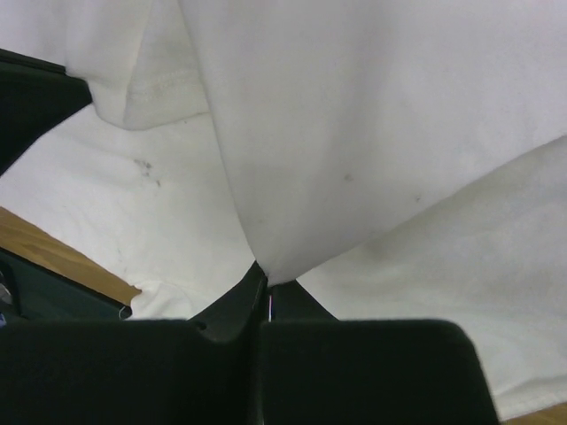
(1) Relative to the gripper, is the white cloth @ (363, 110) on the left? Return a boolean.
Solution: False
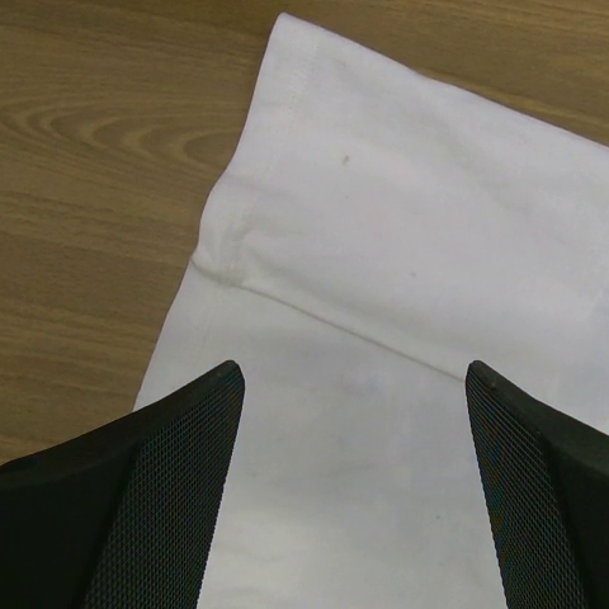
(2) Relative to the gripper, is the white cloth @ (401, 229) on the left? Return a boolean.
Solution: False
